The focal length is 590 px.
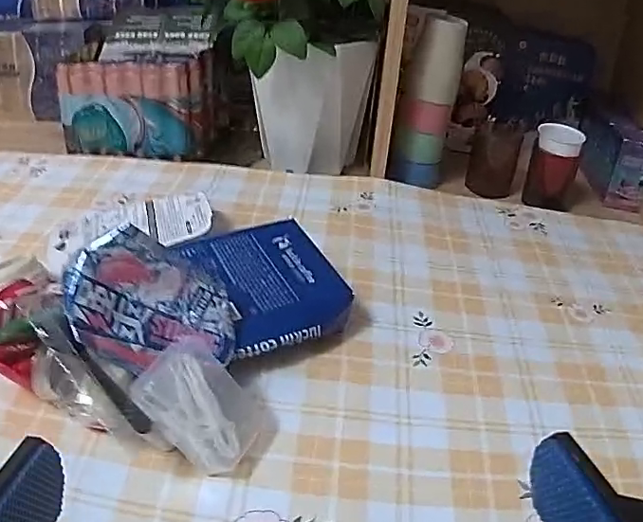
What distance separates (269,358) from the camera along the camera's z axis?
0.448 m

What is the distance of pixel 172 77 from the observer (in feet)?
2.246

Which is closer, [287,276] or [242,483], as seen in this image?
[242,483]

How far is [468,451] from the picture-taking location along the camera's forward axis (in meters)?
0.388

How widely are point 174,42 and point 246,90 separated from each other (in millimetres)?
157

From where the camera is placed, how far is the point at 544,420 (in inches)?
16.42

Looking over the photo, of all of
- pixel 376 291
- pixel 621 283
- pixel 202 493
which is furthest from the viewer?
pixel 621 283

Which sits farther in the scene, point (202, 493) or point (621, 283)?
point (621, 283)

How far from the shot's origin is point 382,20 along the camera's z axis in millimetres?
658

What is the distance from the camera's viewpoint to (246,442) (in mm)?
359

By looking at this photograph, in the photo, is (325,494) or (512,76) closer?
(325,494)

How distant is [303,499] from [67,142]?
0.626 metres

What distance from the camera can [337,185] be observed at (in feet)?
2.315

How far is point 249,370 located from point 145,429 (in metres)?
0.119

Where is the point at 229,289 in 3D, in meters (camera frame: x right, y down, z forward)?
(-0.071, 0.022, 0.453)

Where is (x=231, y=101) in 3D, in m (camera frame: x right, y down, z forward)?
(-0.135, -0.244, 0.865)

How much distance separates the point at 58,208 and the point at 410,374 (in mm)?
427

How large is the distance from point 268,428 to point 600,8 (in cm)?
88.9

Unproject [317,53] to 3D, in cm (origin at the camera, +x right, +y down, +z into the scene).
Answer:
(-0.4, -24.2, 65.2)

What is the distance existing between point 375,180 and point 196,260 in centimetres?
31.4

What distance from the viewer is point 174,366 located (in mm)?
351

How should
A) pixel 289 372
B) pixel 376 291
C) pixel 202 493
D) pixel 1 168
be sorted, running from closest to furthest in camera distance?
1. pixel 202 493
2. pixel 289 372
3. pixel 376 291
4. pixel 1 168

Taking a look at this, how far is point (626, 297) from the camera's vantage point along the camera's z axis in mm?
568
